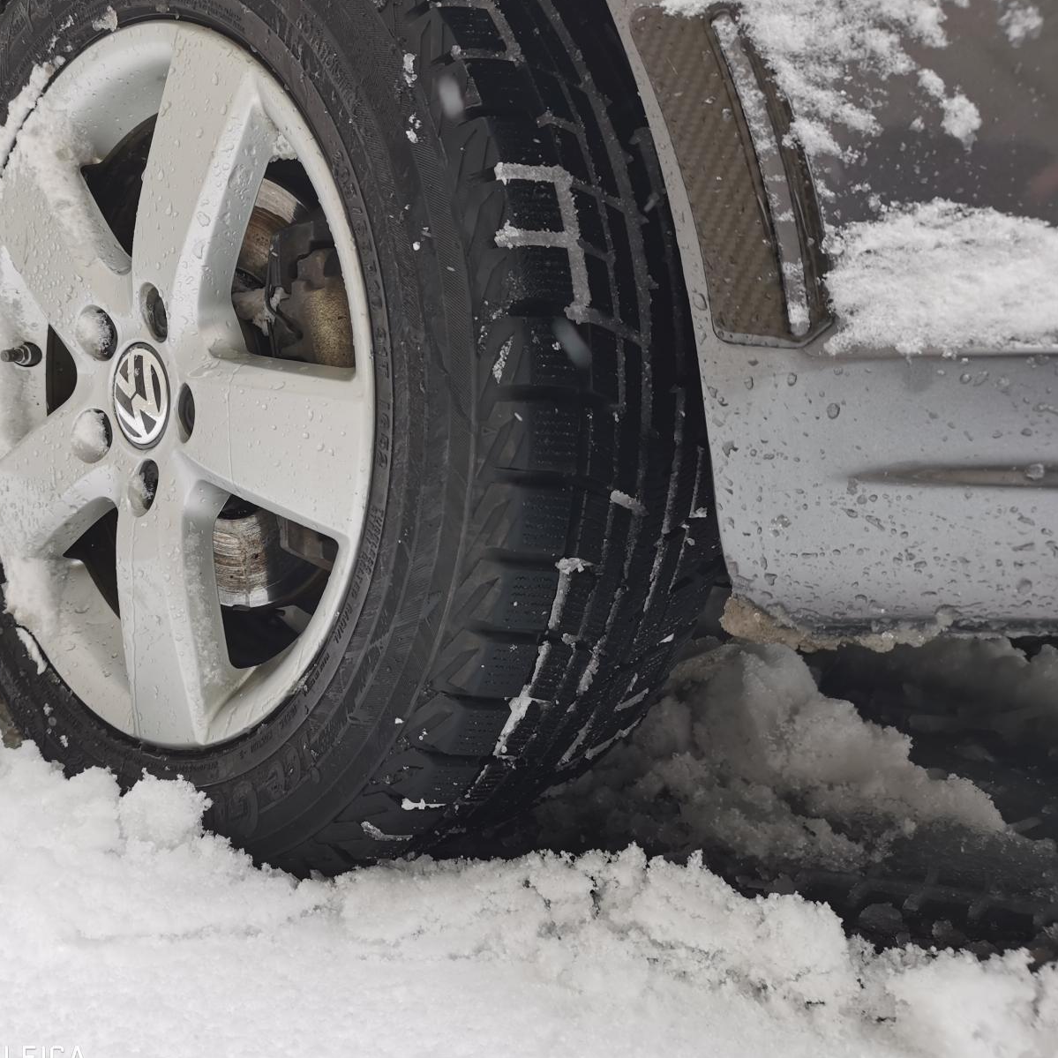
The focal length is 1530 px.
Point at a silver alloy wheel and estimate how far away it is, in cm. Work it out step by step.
Position in the image: (151, 375)
Endpoints: (138, 27), (170, 742)
Size in pixels = sqrt((170 - 138)**2 + (742 - 27)**2) = 716 px
Actual size ~ 43.4 cm
Depth = focal length * actual size / size in pixels = 1530 * 43.4 / 716 = 92.7 cm
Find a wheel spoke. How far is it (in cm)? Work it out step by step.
Position in the image: (203, 180)
Endpoints: (183, 332), (219, 39)
Size in pixels = sqrt((219 - 183)**2 + (332 - 39)**2) = 295 px
Actual size ~ 17.0 cm
Depth = focal length * actual size / size in pixels = 1530 * 17.0 / 295 = 88.2 cm
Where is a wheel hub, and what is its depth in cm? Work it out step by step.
Position in the image: (141, 394)
Endpoints: (138, 342), (143, 447)
Size in pixels = sqrt((143 - 138)**2 + (447 - 342)**2) = 105 px
Actual size ~ 6.4 cm
Depth = focal length * actual size / size in pixels = 1530 * 6.4 / 105 = 93.3 cm
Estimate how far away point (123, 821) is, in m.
0.899
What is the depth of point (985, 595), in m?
0.658
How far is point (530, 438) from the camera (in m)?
0.741
